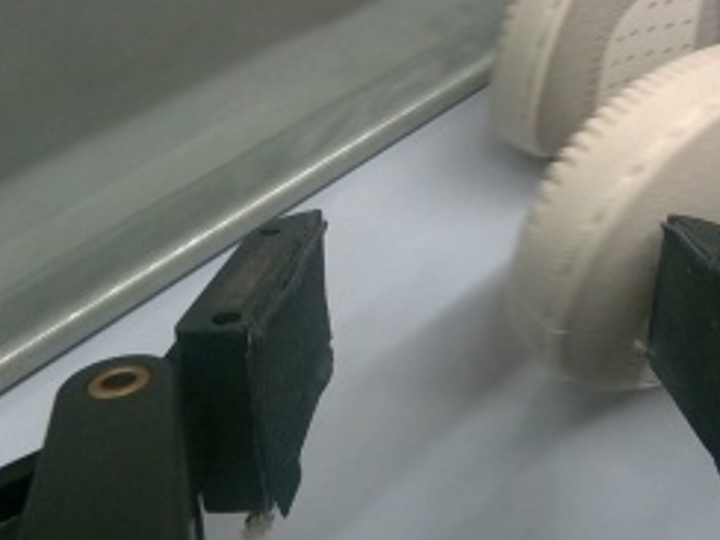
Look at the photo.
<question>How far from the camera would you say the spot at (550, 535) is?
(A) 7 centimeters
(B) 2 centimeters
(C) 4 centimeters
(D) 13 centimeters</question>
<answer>D</answer>
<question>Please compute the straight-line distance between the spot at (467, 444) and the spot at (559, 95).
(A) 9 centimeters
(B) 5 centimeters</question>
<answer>A</answer>
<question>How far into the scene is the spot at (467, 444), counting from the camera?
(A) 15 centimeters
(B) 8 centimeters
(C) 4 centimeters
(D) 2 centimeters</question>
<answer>A</answer>
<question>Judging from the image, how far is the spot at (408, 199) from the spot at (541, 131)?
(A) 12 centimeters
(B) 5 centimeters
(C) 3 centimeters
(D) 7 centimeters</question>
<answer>B</answer>
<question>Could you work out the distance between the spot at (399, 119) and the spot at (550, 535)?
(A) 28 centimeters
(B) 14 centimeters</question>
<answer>B</answer>
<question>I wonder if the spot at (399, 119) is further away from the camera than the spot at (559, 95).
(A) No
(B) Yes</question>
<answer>B</answer>
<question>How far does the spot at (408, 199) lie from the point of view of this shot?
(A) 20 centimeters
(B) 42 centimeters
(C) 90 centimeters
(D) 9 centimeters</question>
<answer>A</answer>
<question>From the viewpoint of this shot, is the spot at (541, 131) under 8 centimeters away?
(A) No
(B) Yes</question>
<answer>A</answer>
